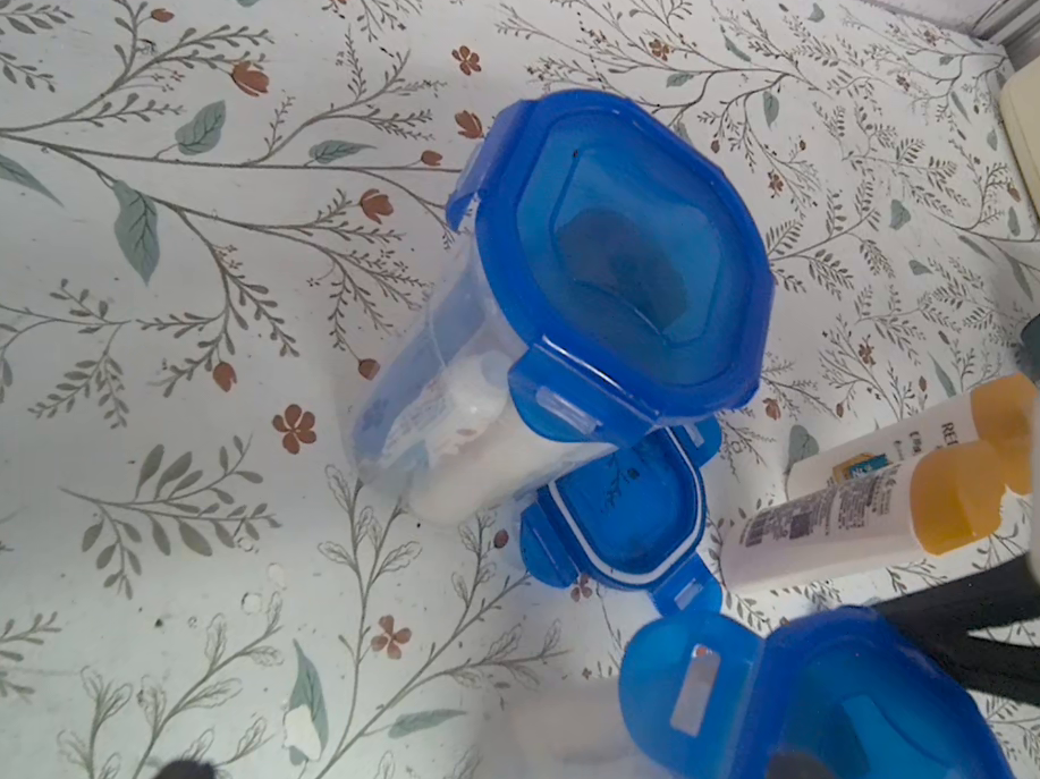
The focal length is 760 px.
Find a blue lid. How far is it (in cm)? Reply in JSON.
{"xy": [626, 269], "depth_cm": 19.2}
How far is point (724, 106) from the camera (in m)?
0.47
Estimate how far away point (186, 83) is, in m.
0.31
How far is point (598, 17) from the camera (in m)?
0.45
